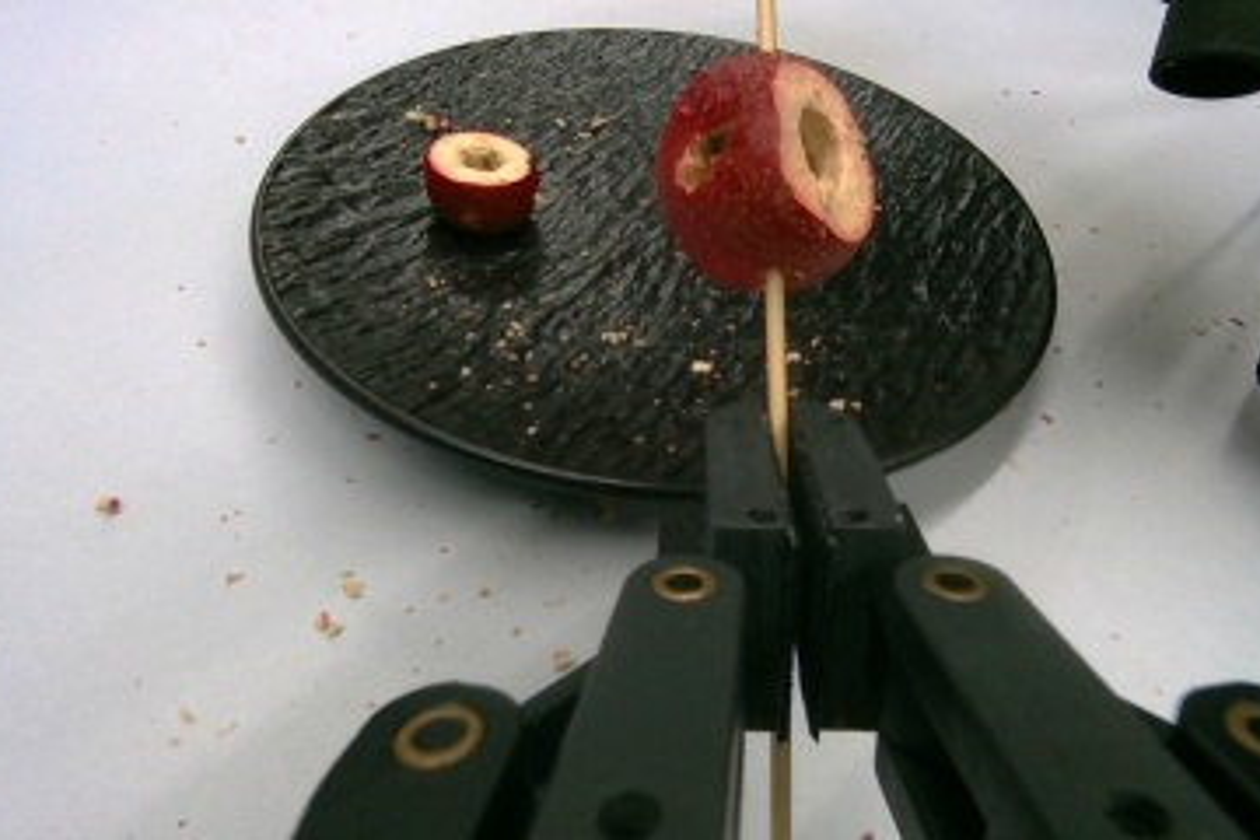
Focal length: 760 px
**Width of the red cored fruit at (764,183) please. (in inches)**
1.0 inches

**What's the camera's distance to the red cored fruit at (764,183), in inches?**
3.3 inches

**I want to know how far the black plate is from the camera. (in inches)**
6.9 inches

